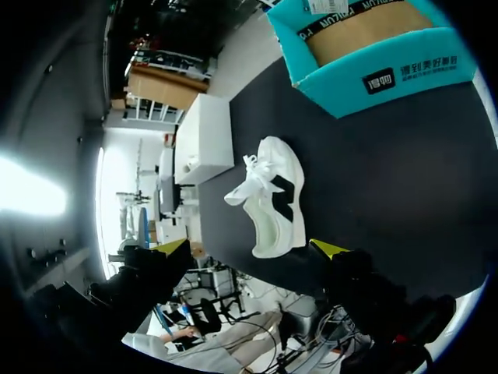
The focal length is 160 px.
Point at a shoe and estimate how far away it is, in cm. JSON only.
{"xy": [268, 192], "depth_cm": 34.0}
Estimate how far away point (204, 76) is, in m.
2.822
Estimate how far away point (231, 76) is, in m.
2.220
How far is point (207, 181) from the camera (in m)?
0.817
